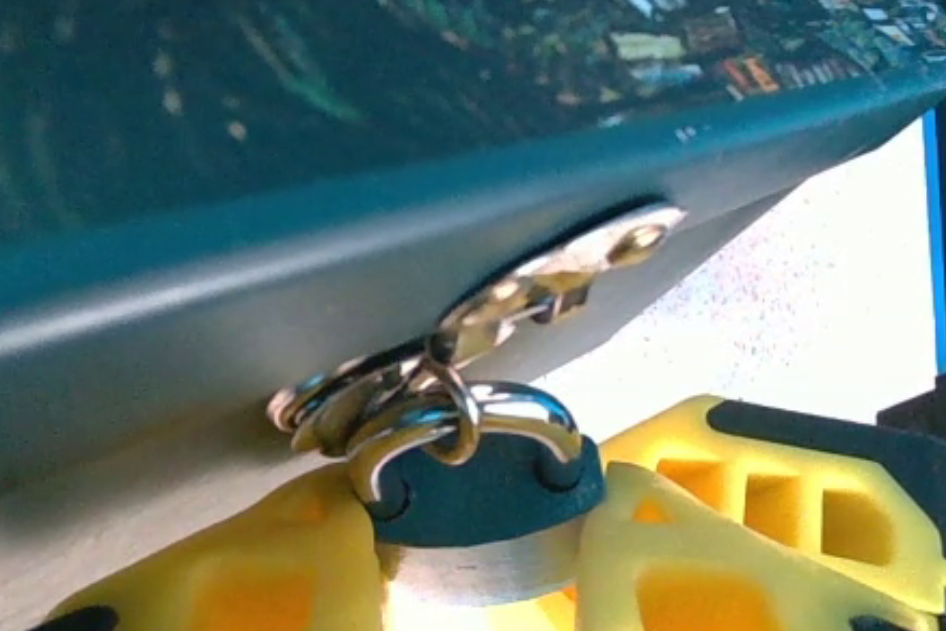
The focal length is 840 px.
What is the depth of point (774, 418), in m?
0.128
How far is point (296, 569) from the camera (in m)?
0.069
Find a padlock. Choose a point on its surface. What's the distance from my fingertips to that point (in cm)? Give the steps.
Where the fingertips would meet: at (480, 519), depth ≈ 9.3 cm
Padlock: at (480, 530), depth ≈ 7.5 cm
Forward = object depth − fingertip depth = 7.5 − 9.3 = -1.8 cm
Right of the fingertips ≈ 0.0 cm
Down from the fingertips ≈ -0.6 cm
Total distance = √(forward² + right² + down²) = √((-1.8)² + 0.0² + (-0.6)²) = 1.9 cm
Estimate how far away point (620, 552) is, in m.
0.072
